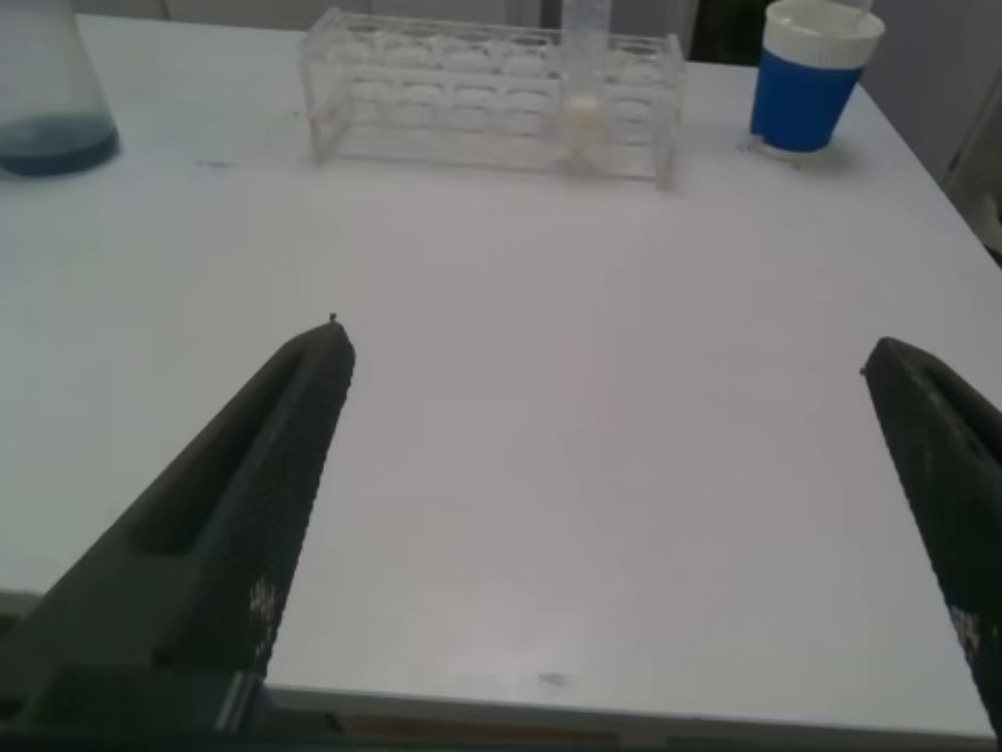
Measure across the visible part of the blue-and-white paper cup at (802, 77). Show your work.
Real size: about 6.5 cm
Endpoints: (758, 71), (855, 85)
Size in the image = sqrt((855 - 758)^2 + (85 - 71)^2) = 98 px
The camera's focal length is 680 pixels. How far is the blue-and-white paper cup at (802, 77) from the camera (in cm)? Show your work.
Distance from the camera = focal length * real size / size in the image = 680 * 6.5 / 98 = 45.1 cm
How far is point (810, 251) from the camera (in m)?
0.41
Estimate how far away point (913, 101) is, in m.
1.44
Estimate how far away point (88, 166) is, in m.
0.43
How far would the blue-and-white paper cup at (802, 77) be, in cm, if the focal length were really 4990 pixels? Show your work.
Distance from the camera = focal length * real size / size in the image = 4990 * 6.5 / 98 = 331.0 cm
